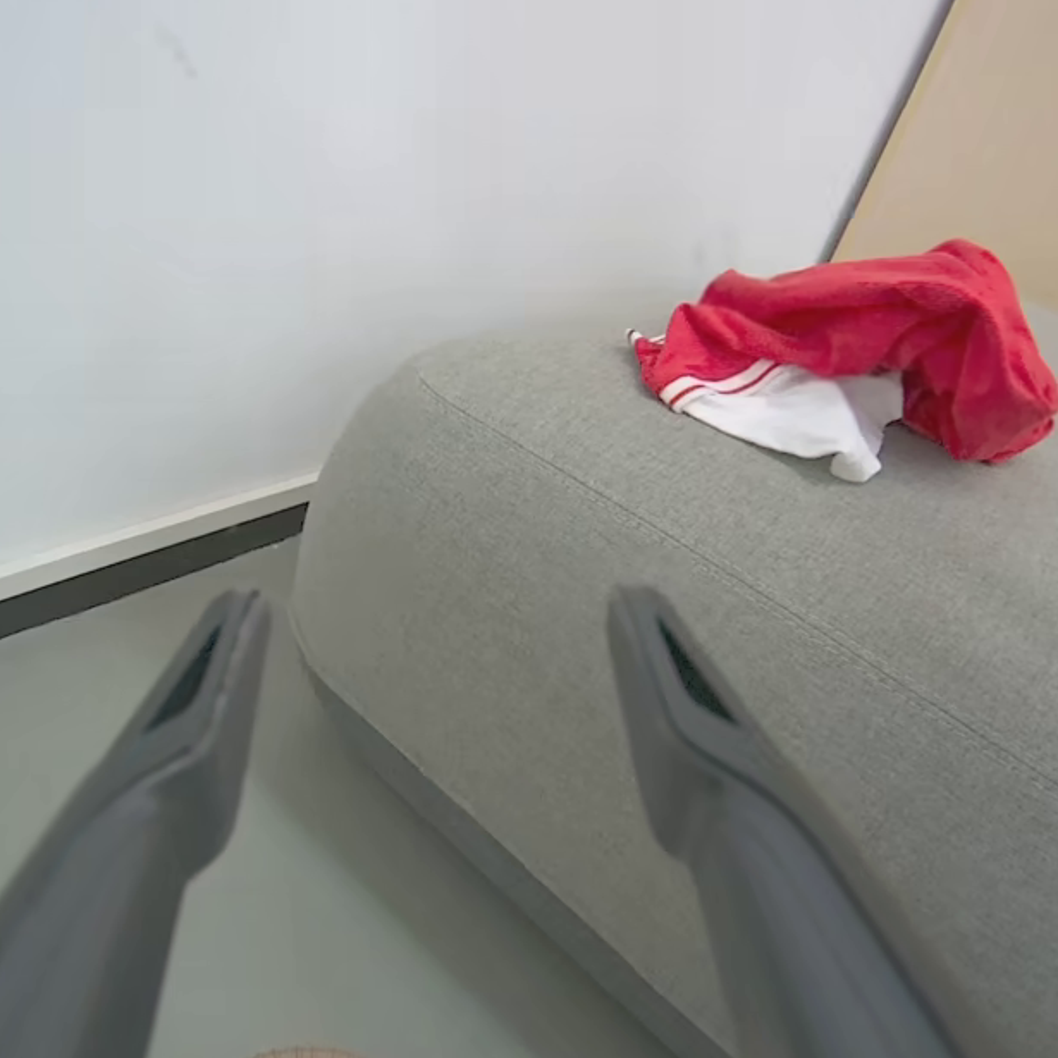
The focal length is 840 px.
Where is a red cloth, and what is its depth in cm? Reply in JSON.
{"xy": [916, 315], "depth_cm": 42.6}
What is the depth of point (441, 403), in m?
0.494
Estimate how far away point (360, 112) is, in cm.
66.8
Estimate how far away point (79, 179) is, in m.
0.542
